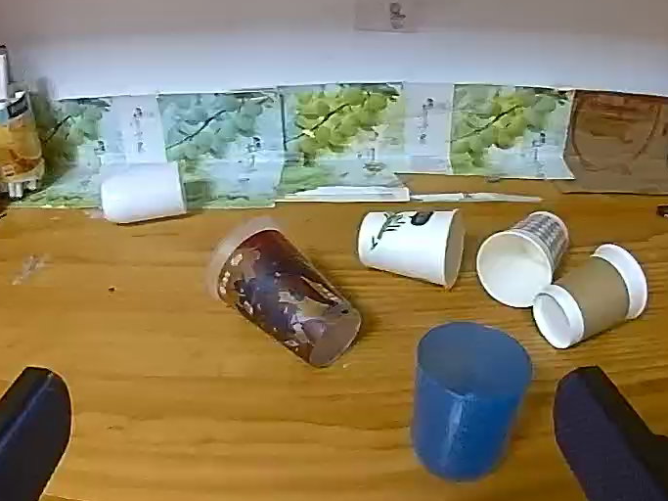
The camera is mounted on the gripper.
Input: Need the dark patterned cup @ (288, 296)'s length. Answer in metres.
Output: 0.134
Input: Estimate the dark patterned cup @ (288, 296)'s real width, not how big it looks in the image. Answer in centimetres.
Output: 6.7
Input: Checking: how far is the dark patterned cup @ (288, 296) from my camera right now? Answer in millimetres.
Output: 457
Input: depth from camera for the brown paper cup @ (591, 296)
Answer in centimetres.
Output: 44.8
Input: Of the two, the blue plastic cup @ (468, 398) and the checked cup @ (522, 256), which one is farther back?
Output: checked cup
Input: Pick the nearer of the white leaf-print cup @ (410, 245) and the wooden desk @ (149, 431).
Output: wooden desk
